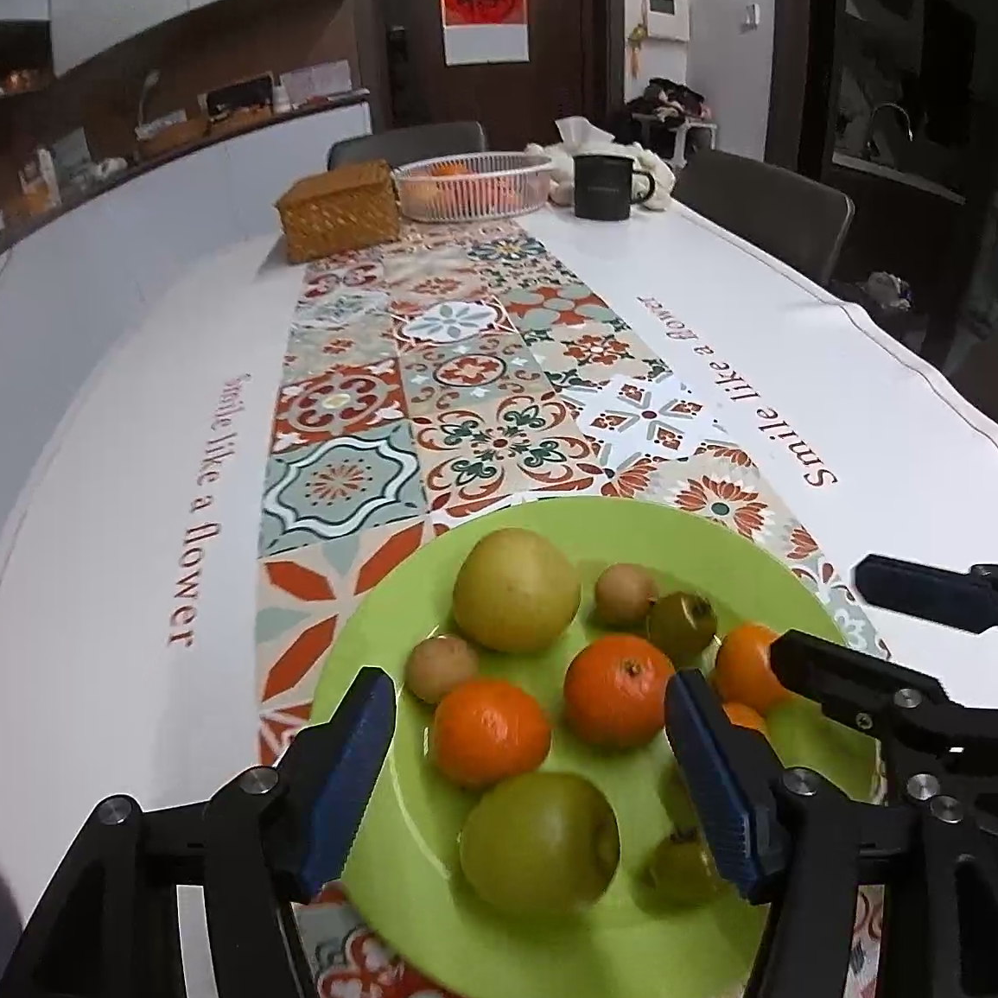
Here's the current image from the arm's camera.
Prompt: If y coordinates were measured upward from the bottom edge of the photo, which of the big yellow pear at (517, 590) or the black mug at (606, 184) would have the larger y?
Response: the black mug

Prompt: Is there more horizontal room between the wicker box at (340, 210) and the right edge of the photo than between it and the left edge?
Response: yes

